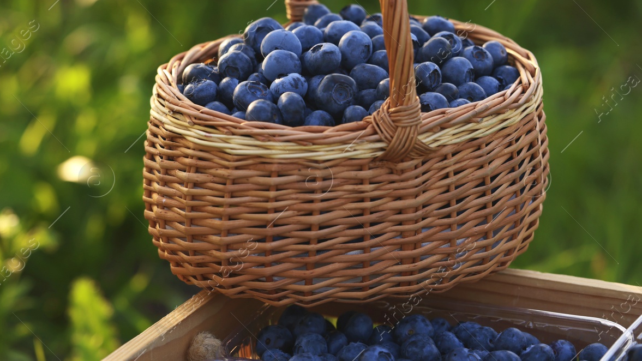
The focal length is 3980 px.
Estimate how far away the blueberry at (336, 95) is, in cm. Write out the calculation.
Edges: (335, 73), (335, 116)
True span ≈ 2.0 cm
Apparent span = 116 − 73 = 43 px
Depth = focal length × true span ÷ apparent span = 3980 × 2.0 ÷ 43 = 185.1 cm
